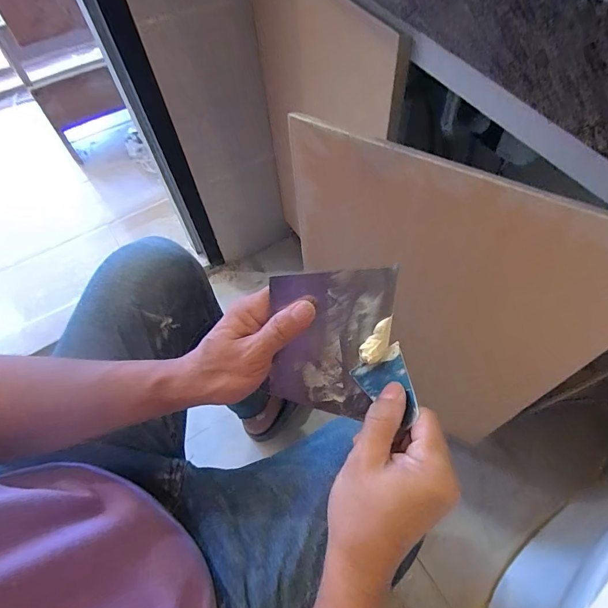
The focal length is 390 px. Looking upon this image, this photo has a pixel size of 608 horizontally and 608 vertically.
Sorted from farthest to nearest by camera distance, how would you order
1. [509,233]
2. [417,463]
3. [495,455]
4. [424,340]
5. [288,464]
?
[495,455], [424,340], [288,464], [509,233], [417,463]

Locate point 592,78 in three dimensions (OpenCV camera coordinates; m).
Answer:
(0.207, -0.160, 0.283)

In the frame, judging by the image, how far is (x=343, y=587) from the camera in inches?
9.48

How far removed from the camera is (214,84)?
0.79 metres

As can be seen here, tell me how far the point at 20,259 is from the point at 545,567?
4.695ft

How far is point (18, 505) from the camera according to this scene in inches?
10.37

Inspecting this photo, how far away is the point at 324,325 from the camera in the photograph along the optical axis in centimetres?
31.8

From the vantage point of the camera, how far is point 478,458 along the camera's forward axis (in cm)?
81.3

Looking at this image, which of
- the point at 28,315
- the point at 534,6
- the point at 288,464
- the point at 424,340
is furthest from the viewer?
the point at 28,315

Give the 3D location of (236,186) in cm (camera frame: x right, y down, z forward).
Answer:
(-16.0, -27.8, 99.3)

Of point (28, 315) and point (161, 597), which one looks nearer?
point (161, 597)

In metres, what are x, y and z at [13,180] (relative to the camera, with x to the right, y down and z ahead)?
(-0.936, -0.392, 1.377)

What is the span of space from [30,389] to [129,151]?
3.743ft

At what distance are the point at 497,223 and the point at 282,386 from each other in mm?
242

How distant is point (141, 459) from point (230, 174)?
0.70m

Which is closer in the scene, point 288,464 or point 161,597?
point 161,597

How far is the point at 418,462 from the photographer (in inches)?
9.98

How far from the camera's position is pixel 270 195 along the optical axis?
41.08 inches

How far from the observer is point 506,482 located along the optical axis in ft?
2.54

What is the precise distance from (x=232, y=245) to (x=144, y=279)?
2.055 feet

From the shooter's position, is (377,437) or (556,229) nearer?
(377,437)

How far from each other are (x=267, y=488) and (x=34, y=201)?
1309 mm

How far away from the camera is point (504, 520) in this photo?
731 mm
